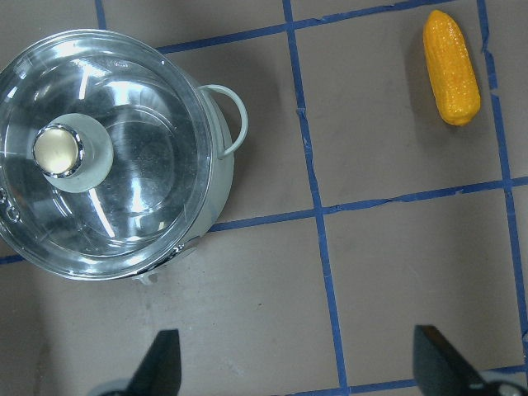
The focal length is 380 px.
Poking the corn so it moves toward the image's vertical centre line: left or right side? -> right
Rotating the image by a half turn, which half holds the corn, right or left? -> left
